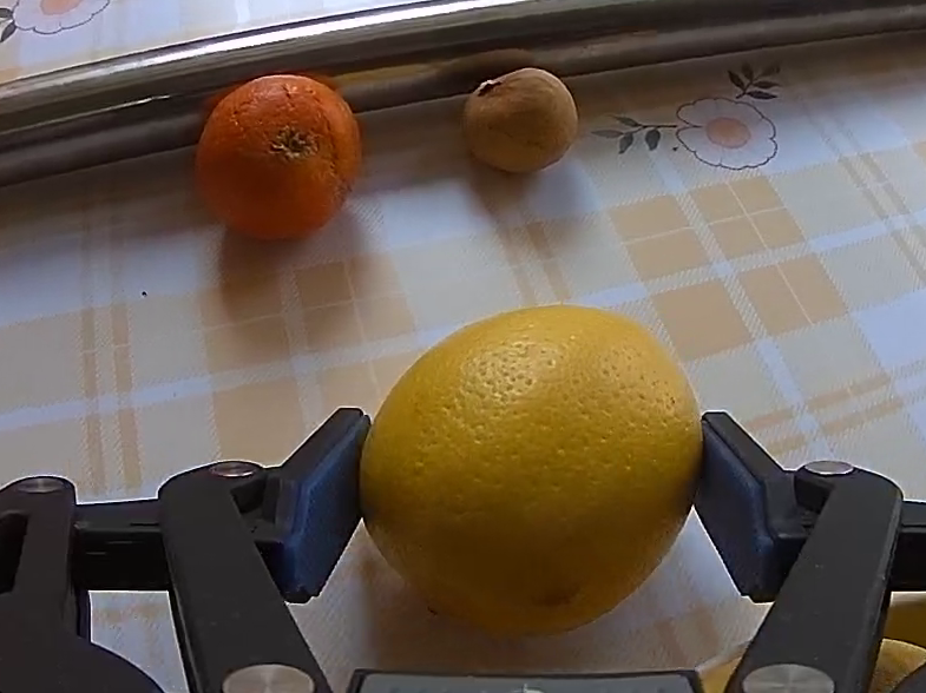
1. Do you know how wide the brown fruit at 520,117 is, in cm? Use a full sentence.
Measured across, the brown fruit at 520,117 comes to 2.9 cm.
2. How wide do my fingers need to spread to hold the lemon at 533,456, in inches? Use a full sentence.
To grasp the lemon at 533,456, the gripper must open about 2.1 in.
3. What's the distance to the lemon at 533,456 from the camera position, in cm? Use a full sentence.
The range from the camera to the lemon at 533,456 is 11.9 cm.
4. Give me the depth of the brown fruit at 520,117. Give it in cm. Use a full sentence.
Along the camera's viewing axis, the brown fruit at 520,117 is 21.8 cm out.
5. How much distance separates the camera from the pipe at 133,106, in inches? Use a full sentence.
Along the camera's viewing axis, the pipe at 133,106 is 8.3 in out.
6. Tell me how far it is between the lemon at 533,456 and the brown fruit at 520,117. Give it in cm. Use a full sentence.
The direct distance between the lemon at 533,456 and the brown fruit at 520,117 works out to 11.5 cm.
